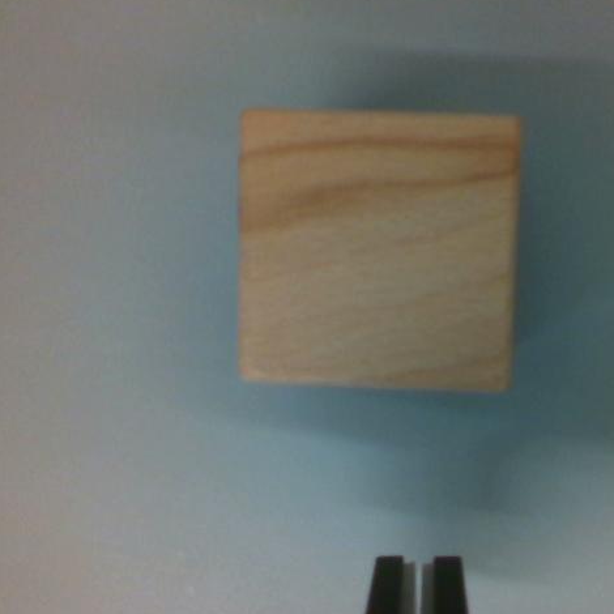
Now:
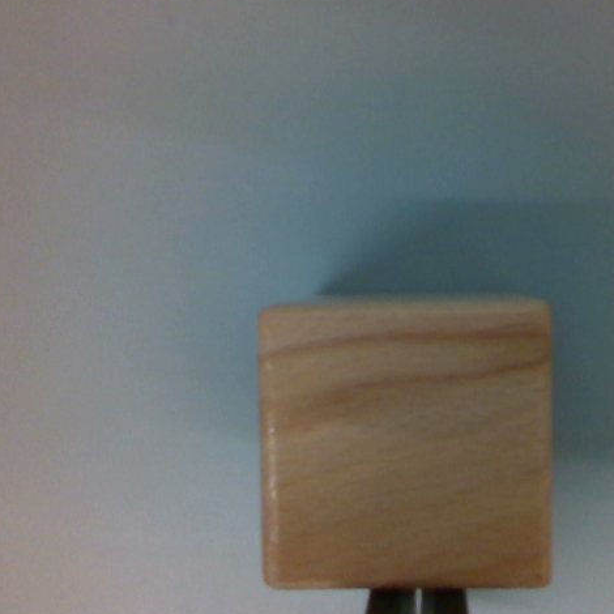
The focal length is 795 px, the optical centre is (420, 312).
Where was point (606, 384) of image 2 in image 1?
[578, 203]
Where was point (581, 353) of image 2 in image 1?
[554, 173]
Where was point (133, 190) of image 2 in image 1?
[118, 16]
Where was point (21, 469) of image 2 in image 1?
[11, 293]
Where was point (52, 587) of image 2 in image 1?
[43, 408]
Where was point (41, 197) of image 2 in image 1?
[30, 25]
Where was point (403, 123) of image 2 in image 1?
out of view
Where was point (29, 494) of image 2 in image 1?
[19, 317]
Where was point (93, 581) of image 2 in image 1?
[82, 402]
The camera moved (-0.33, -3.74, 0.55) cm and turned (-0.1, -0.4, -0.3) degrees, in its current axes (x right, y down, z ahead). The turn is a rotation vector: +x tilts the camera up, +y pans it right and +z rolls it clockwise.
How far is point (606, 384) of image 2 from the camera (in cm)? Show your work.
Match in image 1: (578, 203)
Lens distortion: small
Corrected for the turn = (578, 203) rotated by (0.1, 0.4, 0.3) degrees = (584, 202)
Shift in y = 202 − 384 = -182 px
Pixels from centre = 202 − 312 = -110 px
Depth = (focal length × move down − pixels from centre × move ahead) ÷ shift = (795 × (-3.74) − (-110) × 0.55) ÷ (-182) = (-2973.3 − (-60.5)) ÷ (-182) = -2912.8 ÷ (-182) = 16.0 cm
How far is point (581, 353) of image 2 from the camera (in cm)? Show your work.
Match in image 1: (554, 173)
Lens distortion: small
Corrected for the turn = (554, 173) rotated by (0.1, 0.4, 0.3) degrees = (560, 172)
Shift in y = 172 − 353 = -181 px
Pixels from centre = 172 − 312 = -140 px
Depth = (focal length × move down − pixels from centre × move ahead) ÷ shift = (795 × (-3.74) − (-140) × 0.55) ÷ (-181) = (-2973.3 − (-77)) ÷ (-181) = -2896.3 ÷ (-181) = 16.0 cm
